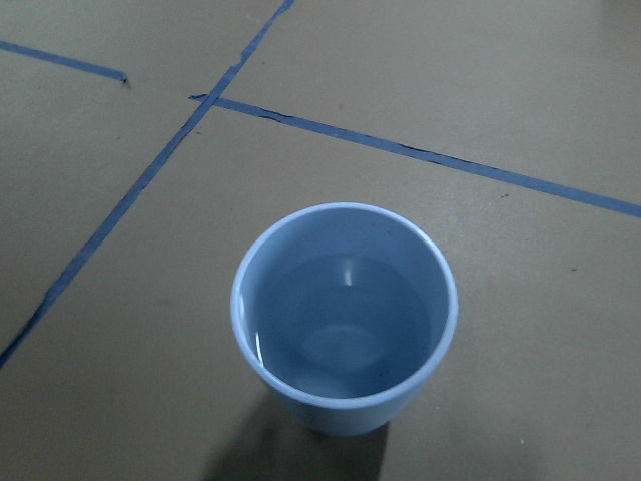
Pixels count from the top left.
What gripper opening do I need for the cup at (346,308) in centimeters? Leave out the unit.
7.8
